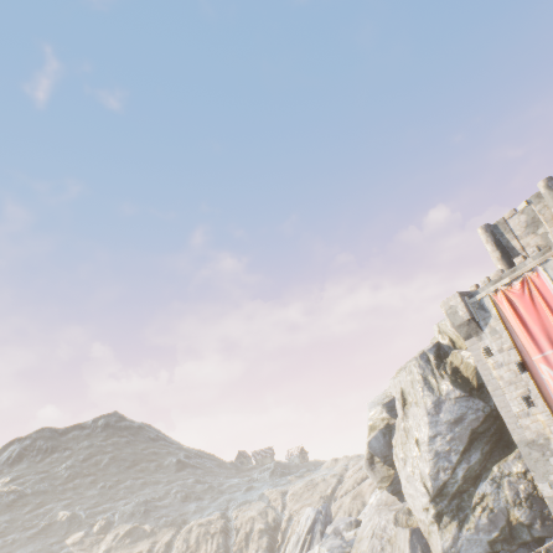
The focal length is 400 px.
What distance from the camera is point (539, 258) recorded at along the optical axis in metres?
23.1

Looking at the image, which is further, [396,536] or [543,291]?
[396,536]

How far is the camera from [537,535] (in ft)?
76.9

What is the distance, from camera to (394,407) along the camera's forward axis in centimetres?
3648

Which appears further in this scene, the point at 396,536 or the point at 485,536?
the point at 396,536

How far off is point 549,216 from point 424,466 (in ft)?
62.2

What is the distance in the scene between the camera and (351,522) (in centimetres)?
3952

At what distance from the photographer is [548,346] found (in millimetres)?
22337

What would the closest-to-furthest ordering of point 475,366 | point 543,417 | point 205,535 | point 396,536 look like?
point 543,417
point 475,366
point 396,536
point 205,535

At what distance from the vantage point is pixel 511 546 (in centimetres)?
2425

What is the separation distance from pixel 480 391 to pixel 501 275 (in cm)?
829

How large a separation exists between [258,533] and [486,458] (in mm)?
41737

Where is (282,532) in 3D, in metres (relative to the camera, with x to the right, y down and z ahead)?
(0.62, 36.77, 54.03)

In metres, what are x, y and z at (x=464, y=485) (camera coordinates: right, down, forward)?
(12.42, 14.11, 26.43)

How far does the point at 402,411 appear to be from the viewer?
109ft

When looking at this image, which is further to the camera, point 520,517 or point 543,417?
point 520,517

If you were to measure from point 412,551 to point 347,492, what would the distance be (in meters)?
32.7

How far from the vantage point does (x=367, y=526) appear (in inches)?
1417

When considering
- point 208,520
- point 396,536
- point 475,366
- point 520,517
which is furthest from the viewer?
point 208,520

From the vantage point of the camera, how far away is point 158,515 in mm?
71567

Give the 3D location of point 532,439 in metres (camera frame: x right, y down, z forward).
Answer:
(14.40, 9.40, 22.93)

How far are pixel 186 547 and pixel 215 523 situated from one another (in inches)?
252

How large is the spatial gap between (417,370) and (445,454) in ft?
20.9
